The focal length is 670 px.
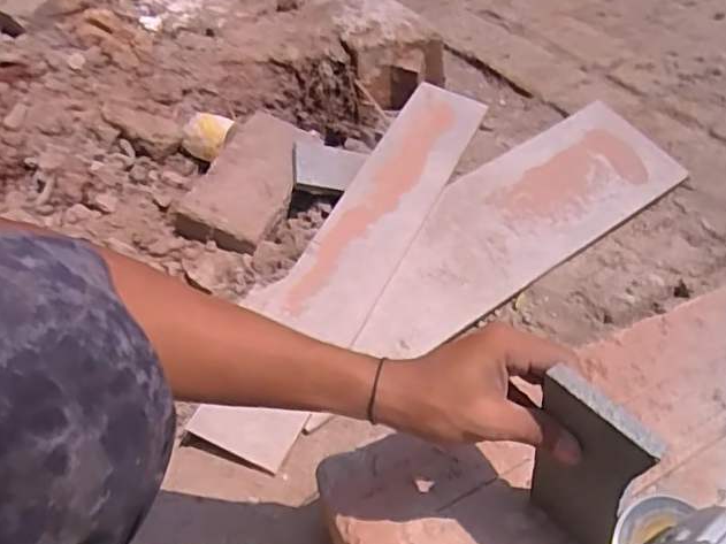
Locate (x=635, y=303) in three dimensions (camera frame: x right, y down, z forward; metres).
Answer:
(0.315, 0.036, 0.745)

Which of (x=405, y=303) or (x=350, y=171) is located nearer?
(x=405, y=303)

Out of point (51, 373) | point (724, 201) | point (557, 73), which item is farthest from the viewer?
point (557, 73)

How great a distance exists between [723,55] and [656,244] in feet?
1.709

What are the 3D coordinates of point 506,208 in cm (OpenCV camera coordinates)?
(18.1, -7.9, 82.6)

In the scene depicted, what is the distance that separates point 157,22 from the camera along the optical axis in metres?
1.146

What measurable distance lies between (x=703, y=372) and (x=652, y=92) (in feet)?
2.129

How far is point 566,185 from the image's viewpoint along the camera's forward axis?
0.853 meters

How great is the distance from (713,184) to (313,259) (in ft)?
1.777

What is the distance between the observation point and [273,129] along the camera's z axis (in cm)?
93.6

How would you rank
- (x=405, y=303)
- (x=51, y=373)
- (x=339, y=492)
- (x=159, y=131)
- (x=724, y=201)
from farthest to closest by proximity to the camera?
(x=159, y=131)
(x=724, y=201)
(x=405, y=303)
(x=339, y=492)
(x=51, y=373)

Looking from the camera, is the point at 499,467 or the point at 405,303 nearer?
the point at 499,467

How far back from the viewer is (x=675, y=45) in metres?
1.178

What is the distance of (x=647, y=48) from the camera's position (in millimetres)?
1179

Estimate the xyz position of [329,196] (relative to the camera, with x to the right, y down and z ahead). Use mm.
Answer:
(-43, -100, 889)

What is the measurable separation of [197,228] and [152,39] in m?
0.407

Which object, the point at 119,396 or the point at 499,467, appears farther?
the point at 499,467

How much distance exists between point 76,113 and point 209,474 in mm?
543

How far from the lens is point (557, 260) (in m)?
0.792

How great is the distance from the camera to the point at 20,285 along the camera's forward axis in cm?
19.4

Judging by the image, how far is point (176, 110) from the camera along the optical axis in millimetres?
980

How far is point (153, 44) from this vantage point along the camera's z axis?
3.449 feet

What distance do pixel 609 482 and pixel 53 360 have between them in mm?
314
